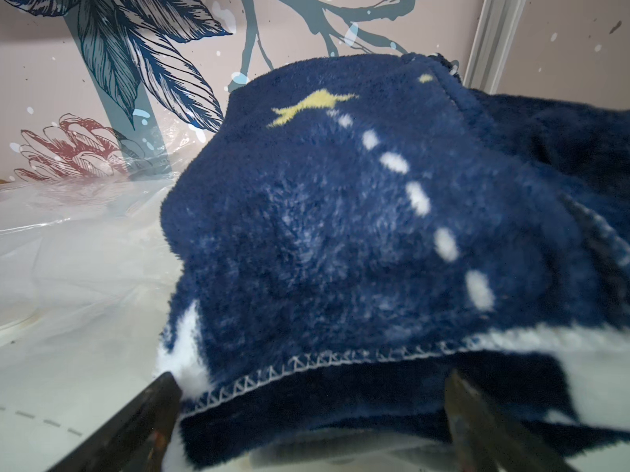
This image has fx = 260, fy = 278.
closer one? the spot at pixel (464, 131) / the spot at pixel (188, 237) -> The spot at pixel (188, 237)
I need to know: is the spot at pixel (419, 182) over 20 cm from the camera? -> No
Which is closest to the camera between the spot at pixel (372, 278) and the spot at pixel (183, 117)? -> The spot at pixel (372, 278)
Depth reading at the spot at pixel (1, 48) in centimeters? A rough figure will do. -> ~40 cm
